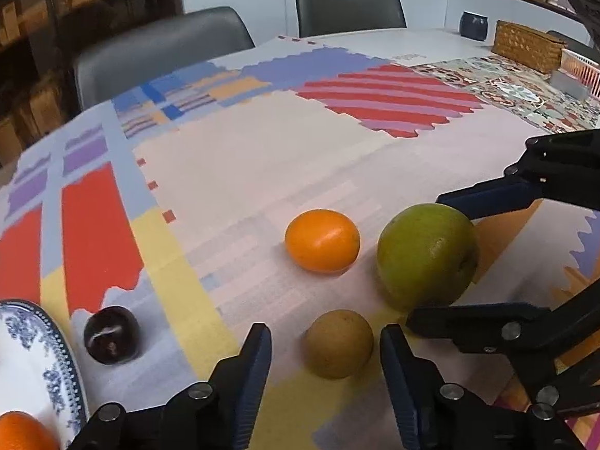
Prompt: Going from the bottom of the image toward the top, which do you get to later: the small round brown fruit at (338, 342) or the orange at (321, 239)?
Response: The orange.

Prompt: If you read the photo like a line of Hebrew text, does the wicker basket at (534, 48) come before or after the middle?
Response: Before.

